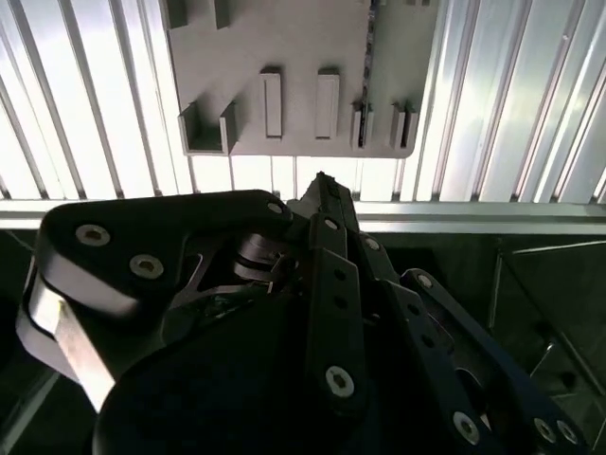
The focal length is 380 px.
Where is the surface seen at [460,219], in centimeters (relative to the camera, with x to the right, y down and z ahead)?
(16.4, -0.5, 38.7)

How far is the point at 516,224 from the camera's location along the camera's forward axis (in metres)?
0.39

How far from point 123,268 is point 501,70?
33.7cm

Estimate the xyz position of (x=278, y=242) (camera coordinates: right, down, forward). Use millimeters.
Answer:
(-7, 5, 114)

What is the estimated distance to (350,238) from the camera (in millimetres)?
132

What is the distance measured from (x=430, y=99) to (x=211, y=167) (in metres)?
0.21

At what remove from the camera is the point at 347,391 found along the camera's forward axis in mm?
66

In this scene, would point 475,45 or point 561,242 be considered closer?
point 475,45

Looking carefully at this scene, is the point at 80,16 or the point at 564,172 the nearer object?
the point at 80,16

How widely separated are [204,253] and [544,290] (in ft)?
4.67

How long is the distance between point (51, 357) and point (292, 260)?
66 millimetres

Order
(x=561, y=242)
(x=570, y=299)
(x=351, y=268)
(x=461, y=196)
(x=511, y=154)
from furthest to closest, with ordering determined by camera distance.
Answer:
(x=570, y=299)
(x=561, y=242)
(x=461, y=196)
(x=511, y=154)
(x=351, y=268)

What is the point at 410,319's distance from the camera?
9.1 cm

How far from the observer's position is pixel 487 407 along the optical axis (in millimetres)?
93

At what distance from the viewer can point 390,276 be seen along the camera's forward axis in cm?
11.7

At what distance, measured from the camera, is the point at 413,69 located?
0.30 meters

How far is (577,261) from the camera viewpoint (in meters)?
1.18

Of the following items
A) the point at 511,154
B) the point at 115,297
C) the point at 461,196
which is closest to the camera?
the point at 115,297

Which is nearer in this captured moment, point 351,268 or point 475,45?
point 351,268

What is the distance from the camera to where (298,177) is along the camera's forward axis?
367mm

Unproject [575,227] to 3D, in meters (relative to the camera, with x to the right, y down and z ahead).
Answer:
(0.283, 0.003, 0.384)

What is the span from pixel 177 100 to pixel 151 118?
0.03m

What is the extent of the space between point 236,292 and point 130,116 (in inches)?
11.53
